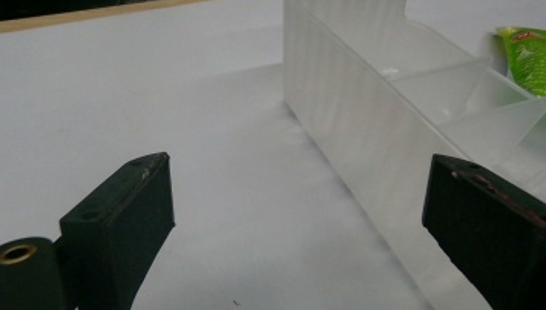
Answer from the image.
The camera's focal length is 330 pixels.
Say the depth of the spot at x=198, y=25. I need it in cm. Answer in JSON.
=> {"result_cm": 37.2}
Find the distance between the spot at x=276, y=22 and the camera. I need it in cm. Answer in JSON.
=> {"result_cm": 39.0}
From where this photo was taken, how far away is the spot at x=140, y=273 (cm)? Answer in JSON.
=> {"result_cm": 7.8}
